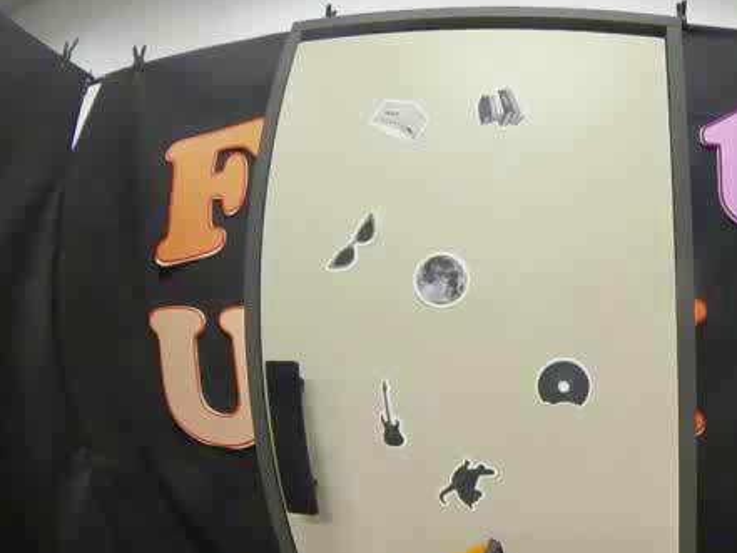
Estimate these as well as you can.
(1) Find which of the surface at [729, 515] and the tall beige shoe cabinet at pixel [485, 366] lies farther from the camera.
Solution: The surface at [729, 515]
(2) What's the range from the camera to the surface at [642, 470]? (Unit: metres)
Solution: 0.39 metres
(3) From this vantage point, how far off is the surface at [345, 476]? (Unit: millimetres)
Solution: 456 millimetres
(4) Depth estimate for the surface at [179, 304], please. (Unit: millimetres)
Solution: 1126 millimetres
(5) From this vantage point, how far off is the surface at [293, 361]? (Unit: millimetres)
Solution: 469 millimetres
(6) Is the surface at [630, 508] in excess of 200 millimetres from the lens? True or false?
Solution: True
